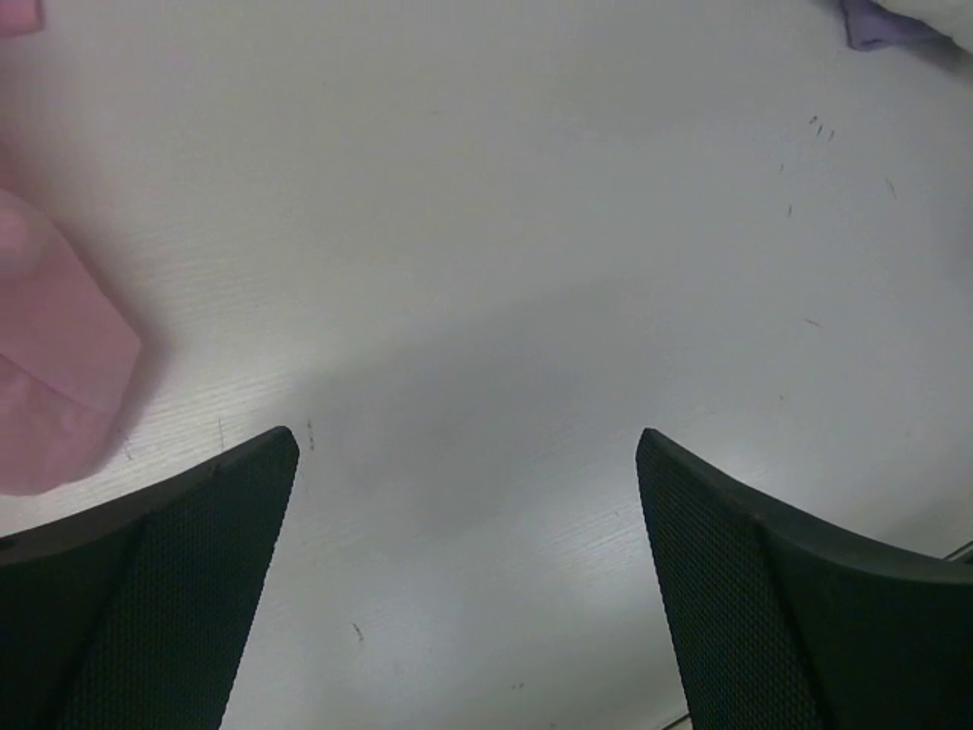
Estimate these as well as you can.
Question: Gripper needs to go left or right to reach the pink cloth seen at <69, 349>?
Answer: Left

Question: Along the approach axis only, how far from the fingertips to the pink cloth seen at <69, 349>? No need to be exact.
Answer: Approx. 10 cm

